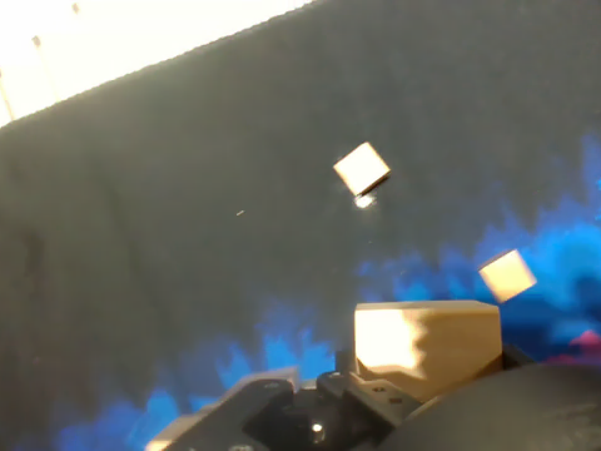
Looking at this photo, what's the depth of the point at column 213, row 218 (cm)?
The estimated depth of the point at column 213, row 218 from the camera is 49.2 centimeters.
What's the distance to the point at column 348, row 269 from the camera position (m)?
Looking through the camera, the point at column 348, row 269 is about 0.475 meters away.
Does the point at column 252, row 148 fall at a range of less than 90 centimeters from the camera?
yes
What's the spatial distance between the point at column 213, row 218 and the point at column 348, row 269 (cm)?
The distance separating the point at column 213, row 218 and the point at column 348, row 269 is roughly 12.5 centimeters.
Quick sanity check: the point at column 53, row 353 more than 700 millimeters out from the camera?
no
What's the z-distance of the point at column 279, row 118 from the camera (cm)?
The point at column 279, row 118 has a depth from the camera of 48.5 centimeters.
